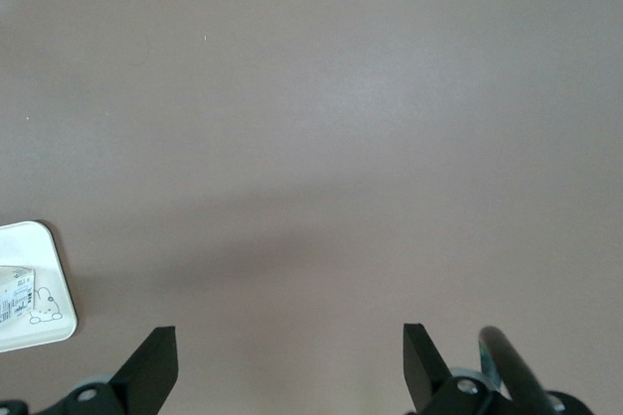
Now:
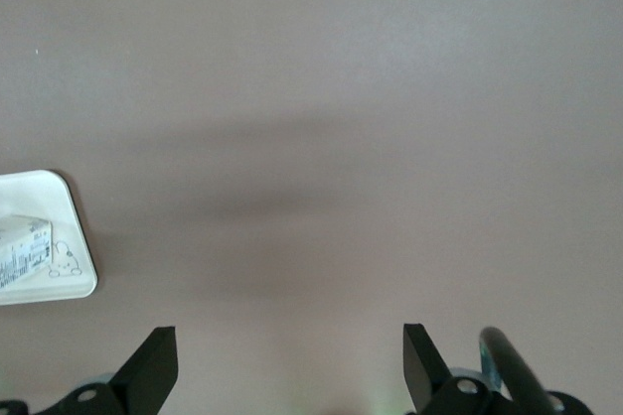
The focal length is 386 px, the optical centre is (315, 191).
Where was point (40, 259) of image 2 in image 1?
[22, 305]
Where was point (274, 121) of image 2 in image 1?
[235, 164]
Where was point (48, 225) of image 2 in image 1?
[31, 273]
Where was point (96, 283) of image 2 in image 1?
[76, 326]
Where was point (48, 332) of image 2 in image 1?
[25, 382]
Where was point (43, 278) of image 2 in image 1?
[24, 324]
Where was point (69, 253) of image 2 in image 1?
[50, 298]
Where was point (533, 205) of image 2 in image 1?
[461, 219]
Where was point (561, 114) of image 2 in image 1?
[471, 141]
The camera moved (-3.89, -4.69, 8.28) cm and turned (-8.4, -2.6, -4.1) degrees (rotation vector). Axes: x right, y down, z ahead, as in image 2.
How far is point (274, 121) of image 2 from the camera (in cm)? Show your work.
Same point in image 1: (235, 164)
Lens distortion: small
Without the rotation = (235, 164) rotated by (8.4, 2.6, 4.1) degrees = (256, 101)
Shift in y = 101 - 121 = -20 px
Pixels from centre = 101 - 191 = -90 px
Depth = (focal length × move down - pixels from centre × move ahead) / shift = (386 × (-4.69) - (-90) × 8.28) / (-20) = (-1810.34 - (-745.2)) / (-20) = -1065.14 / (-20) = 53.3 cm
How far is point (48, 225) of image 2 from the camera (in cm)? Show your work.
Same point in image 1: (31, 273)
Lens distortion: small
Without the rotation = (31, 273) rotated by (8.4, 2.6, 4.1) degrees = (58, 195)
Shift in y = 195 - 225 = -30 px
Pixels from centre = 195 - 191 = 4 px
Depth = (focal length × move down - pixels from centre × move ahead) / shift = (386 × (-4.69) - 4 × 8.28) / (-30) = (-1810.34 - 33.12) / (-30) = -1843.46 / (-30) = 61.4 cm
